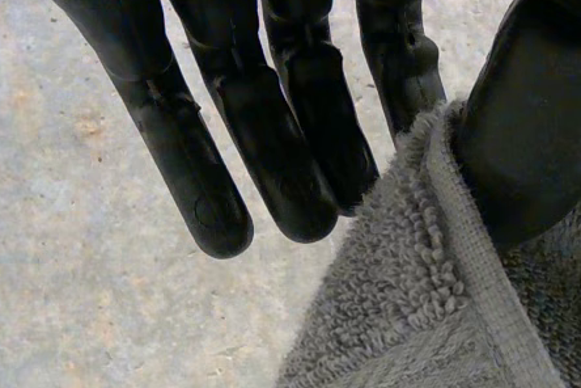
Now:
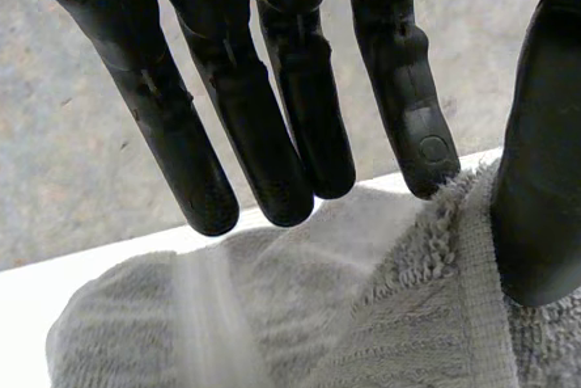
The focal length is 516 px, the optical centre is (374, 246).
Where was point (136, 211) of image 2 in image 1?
out of view
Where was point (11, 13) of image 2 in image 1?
[100, 293]
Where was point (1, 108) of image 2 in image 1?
[82, 377]
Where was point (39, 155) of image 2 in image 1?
out of view
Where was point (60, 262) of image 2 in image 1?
out of view
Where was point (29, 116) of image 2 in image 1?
[105, 382]
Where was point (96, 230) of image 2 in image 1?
out of view
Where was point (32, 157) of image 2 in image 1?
out of view
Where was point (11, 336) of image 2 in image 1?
out of view
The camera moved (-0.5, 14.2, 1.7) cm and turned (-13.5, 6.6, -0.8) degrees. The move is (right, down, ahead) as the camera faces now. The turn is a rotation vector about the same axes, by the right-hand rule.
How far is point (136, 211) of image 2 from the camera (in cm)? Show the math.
In image 1: out of view, so can't triangulate
Depth by eye ≈ 56.5 cm
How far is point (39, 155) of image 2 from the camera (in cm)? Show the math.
In image 1: out of view, so can't triangulate
Depth by eye ≈ 51.3 cm
